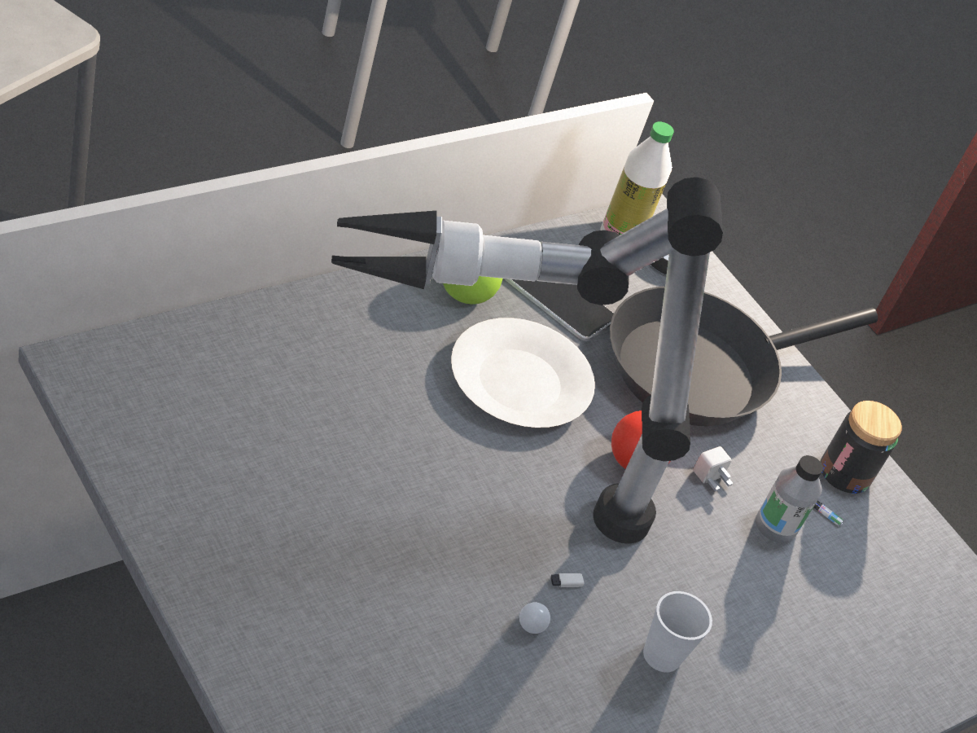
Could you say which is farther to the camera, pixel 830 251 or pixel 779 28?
pixel 779 28

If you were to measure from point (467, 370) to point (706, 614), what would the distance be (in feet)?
1.541

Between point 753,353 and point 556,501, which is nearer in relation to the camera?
point 556,501

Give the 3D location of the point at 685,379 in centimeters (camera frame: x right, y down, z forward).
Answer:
(21.7, 1.5, 184.2)

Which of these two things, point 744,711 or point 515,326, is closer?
point 744,711

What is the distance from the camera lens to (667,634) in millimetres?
1850

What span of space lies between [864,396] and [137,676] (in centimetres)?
156.4

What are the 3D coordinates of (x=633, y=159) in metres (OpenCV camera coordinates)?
(0.200, -0.287, 2.314)

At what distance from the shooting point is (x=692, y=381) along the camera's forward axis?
224.3 centimetres

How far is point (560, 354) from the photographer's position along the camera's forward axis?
86.86 inches

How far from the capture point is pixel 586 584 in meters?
1.968

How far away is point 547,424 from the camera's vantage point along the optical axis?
210.2 centimetres

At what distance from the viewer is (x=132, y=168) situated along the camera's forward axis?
128.47 inches

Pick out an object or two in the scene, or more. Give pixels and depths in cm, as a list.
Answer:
- phone (567, 307): 227.9 cm
- battery (828, 513): 212.8 cm

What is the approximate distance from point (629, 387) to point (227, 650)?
0.680 metres

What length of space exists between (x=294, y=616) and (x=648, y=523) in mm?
450

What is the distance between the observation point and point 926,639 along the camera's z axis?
2.034 metres

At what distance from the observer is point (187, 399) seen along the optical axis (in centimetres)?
201.7
